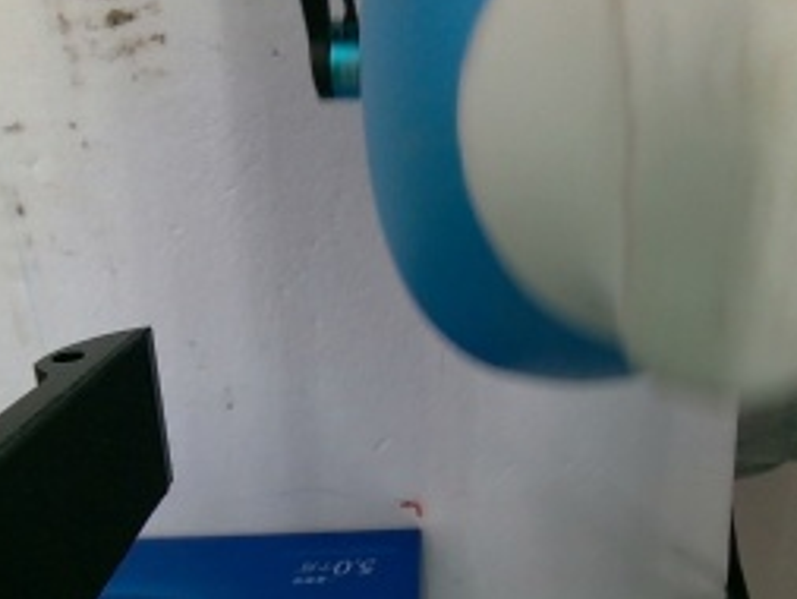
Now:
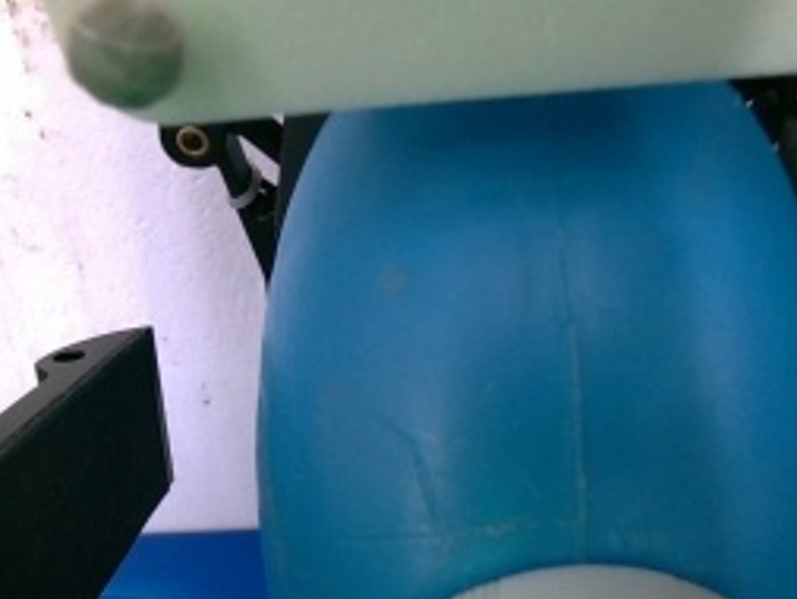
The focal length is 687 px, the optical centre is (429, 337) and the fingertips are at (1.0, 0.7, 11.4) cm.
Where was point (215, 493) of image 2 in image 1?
[237, 496]
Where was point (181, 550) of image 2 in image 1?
[198, 552]
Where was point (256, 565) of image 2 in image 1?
[276, 567]
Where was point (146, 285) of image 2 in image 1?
[176, 290]
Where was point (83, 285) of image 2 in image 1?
[115, 290]
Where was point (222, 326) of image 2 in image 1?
[248, 331]
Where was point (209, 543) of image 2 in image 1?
[229, 546]
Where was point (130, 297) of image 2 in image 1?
[160, 302]
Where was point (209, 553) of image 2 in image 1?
[229, 555]
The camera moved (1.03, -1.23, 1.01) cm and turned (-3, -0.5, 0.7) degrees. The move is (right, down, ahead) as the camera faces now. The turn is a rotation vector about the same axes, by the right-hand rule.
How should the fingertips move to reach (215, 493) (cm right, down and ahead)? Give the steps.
Match in image 1: (237, 496)
Lens distortion: small
With the camera's turn undone = (237, 496) rotated by (3, 0.5, -0.7) degrees = (247, 460)
Parallax in y = 460 - 493 = -33 px
Pixels from centre = 460 - 337 = 123 px
Depth = (focal length * move down - pixels from centre * move ahead) / parallax = (687 * (-1.23) - 123 * 1.01) / (-33) = (-845.01 - 124.23) / (-33) = -969.24 / (-33) = 29.4 cm
Right of the camera = (x - centre x) * depth / focal length = (215 - 429) * 29.4 / 687 = -9.2 cm
Down from the camera = (y - centre y) * depth / focal length = (493 - 337) * 29.4 / 687 = 6.7 cm
From the fingertips = (right, down, depth) - fingertips = (-9.2, 6.7, 29.4) - (1.0, 0.7, 11.4) = (-10.2, 6.0, 18.0) cm
Between the fingers? no
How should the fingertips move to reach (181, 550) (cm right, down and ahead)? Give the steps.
Match in image 1: (198, 552)
Lens distortion: small
With the camera's turn undone = (198, 552) rotated by (3, 0.5, -0.7) degrees = (210, 515)
Parallax in y = 515 - 550 = -35 px
Pixels from centre = 515 - 337 = 178 px
Depth = (focal length * move down - pixels from centre * move ahead) / parallax = (687 * (-1.23) - 178 * 1.01) / (-35) = (-845.01 - 179.78) / (-35) = -1024.79 / (-35) = 29.3 cm
Right of the camera = (x - centre x) * depth / focal length = (181 - 429) * 29.3 / 687 = -10.6 cm
Down from the camera = (y - centre y) * depth / focal length = (550 - 337) * 29.3 / 687 = 9.1 cm
From the fingertips = (right, down, depth) - fingertips = (-10.6, 9.1, 29.3) - (1.0, 0.7, 11.4) = (-11.6, 8.4, 17.9) cm
Between the fingers? no
